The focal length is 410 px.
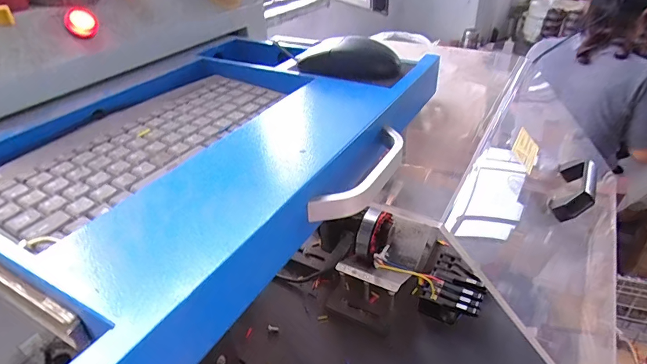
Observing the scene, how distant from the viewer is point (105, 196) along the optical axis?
31.3 cm

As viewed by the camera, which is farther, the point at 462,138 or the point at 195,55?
the point at 462,138

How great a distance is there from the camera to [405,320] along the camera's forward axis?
2.012 ft

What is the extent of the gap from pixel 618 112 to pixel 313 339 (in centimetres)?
109.0

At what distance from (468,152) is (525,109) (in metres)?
0.364

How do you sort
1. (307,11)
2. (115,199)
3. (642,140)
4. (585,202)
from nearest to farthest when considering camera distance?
(115,199)
(585,202)
(642,140)
(307,11)

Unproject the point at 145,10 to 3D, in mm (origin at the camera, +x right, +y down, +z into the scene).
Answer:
(-217, -209, 503)

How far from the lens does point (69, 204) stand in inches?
11.94

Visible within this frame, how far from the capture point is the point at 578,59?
1.182m

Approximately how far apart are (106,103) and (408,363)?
1.611 feet

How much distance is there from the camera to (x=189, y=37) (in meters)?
0.551

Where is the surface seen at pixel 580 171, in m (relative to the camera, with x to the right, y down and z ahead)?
(0.328, -0.014, 0.527)

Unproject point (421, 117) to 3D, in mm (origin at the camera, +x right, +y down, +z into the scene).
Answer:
(401, -263, 1694)

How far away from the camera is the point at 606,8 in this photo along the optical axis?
1.165 metres

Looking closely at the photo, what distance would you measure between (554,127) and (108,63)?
1.455 metres

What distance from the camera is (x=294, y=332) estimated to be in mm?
614

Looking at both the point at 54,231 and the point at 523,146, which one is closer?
the point at 54,231

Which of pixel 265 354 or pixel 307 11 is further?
pixel 307 11

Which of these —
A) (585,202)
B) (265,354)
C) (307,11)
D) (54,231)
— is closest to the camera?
(54,231)

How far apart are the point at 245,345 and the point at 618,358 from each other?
1228mm

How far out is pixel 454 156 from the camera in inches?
71.50

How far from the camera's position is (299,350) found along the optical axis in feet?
1.939

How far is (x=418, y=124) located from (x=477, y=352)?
4.142ft
